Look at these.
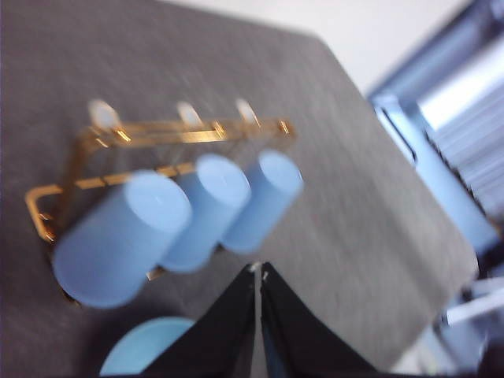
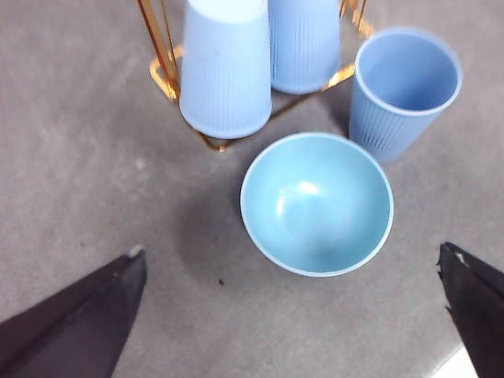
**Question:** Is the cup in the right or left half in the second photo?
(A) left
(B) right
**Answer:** (B) right

